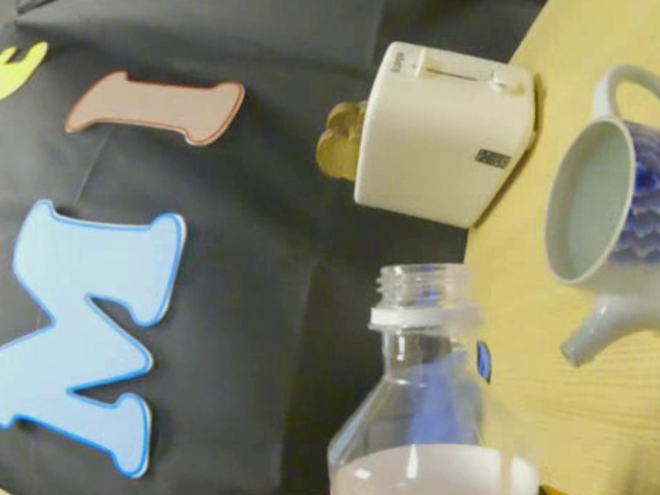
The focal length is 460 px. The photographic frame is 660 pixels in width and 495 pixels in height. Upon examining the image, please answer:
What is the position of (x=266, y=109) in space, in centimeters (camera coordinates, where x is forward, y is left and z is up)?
(69.6, 10.9, 25.0)

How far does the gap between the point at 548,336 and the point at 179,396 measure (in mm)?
451

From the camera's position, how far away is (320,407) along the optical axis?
52.7 centimetres

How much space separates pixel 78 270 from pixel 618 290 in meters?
0.659

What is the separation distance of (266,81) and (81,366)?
22.36 inches

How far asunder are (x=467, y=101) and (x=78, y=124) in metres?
0.654

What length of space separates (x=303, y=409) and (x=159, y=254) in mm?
303

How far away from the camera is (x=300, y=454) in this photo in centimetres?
50.4

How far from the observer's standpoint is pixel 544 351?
0.271 meters

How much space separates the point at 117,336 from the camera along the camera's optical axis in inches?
21.84

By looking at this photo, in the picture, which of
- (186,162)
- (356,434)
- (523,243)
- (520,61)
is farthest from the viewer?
(186,162)

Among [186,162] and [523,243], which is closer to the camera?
[523,243]

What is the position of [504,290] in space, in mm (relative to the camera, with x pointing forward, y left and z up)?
(391, -159, -43)

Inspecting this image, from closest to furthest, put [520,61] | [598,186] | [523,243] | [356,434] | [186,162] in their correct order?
[356,434] < [598,186] < [523,243] < [520,61] < [186,162]

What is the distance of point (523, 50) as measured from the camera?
555mm

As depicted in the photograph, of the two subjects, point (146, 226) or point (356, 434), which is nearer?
point (356, 434)

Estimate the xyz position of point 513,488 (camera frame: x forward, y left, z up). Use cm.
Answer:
(9.0, -4.3, -6.8)

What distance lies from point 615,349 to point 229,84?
72.4cm

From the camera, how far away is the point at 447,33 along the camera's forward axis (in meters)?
0.661

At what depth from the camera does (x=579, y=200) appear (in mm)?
140

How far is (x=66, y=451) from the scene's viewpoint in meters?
0.494

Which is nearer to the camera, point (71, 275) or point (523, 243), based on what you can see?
point (523, 243)

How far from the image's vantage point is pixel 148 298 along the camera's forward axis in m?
0.574
